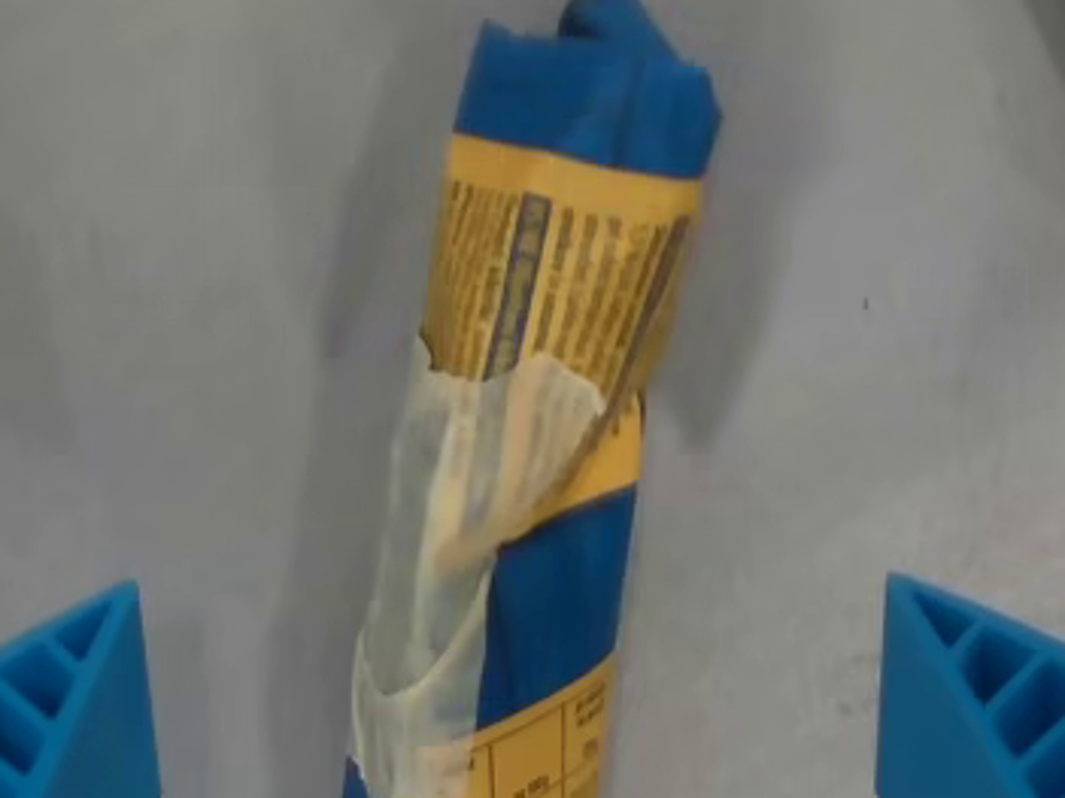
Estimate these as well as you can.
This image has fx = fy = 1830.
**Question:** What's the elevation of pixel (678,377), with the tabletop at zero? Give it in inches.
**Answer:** 0.0

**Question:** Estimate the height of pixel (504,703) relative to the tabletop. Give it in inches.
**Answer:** 1.2

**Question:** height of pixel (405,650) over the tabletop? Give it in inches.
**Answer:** 1.3

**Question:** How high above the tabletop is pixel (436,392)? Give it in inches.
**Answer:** 1.3

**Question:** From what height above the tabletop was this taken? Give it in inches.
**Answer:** 9.1

